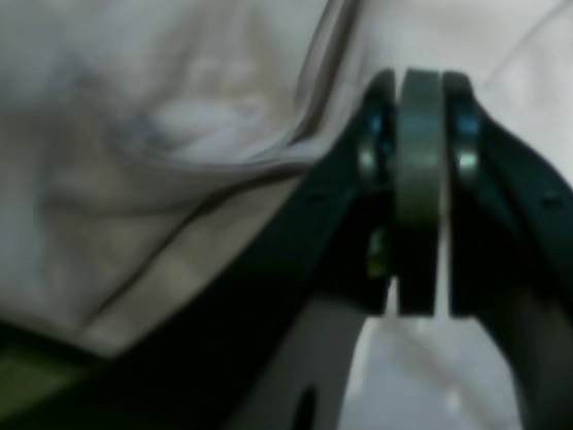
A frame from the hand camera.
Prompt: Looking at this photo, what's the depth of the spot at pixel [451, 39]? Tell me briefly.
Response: Around 20 cm.

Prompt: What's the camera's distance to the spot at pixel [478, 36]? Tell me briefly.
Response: Depth: 20 cm.

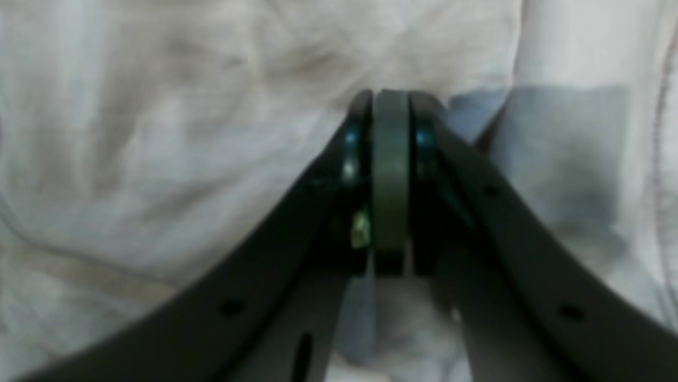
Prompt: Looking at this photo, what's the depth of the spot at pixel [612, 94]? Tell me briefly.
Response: Around 9 cm.

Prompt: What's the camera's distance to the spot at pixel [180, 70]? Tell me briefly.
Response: Depth: 13 cm.

